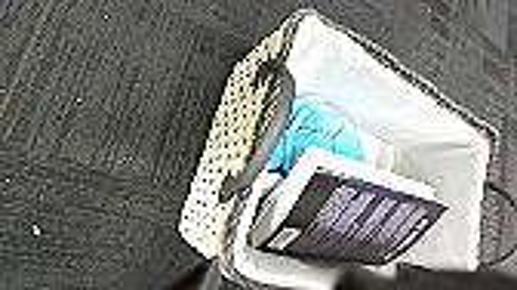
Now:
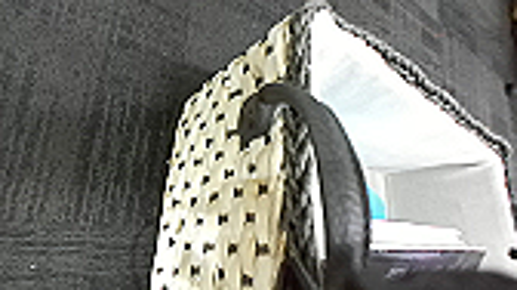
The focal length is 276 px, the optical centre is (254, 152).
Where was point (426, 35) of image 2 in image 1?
[488, 63]
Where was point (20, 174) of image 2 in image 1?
[121, 137]
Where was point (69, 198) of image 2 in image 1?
[149, 161]
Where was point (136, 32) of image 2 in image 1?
[214, 42]
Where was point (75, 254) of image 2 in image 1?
[147, 204]
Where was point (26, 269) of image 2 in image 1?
[115, 207]
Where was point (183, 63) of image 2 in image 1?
hidden
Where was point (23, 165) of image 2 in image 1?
[123, 131]
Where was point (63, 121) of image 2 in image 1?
[153, 104]
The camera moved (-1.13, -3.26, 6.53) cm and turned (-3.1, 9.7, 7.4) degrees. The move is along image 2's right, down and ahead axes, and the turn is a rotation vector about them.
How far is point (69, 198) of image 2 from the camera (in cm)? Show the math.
In image 1: (149, 161)
Lens distortion: small
Corrected for the turn = (149, 161) rotated by (3.1, -9.7, -7.4) degrees = (93, 164)
Disparity in y = 164 - 198 = -34 px
Pixels from centre = 164 - 152 = 12 px
Depth = (focal length * move down - pixels from centre * move ahead) / disparity = (276 * (-3.26) - 12 * 6.53) / (-34) = (-899.76 - 78.36) / (-34) = -978.12 / (-34) = 28.8 cm
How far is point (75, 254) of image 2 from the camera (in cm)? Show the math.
In image 1: (147, 204)
Lens distortion: small
Corrected for the turn = (147, 204) rotated by (3.1, -9.7, -7.4) degrees = (98, 210)
Disparity in y = 210 - 254 = -44 px
Pixels from centre = 210 - 152 = 58 px
Depth = (focal length * move down - pixels from centre * move ahead) / disparity = (276 * (-3.26) - 58 * 6.53) / (-44) = (-899.76 - 378.74) / (-44) = -1278.5 / (-44) = 29.1 cm
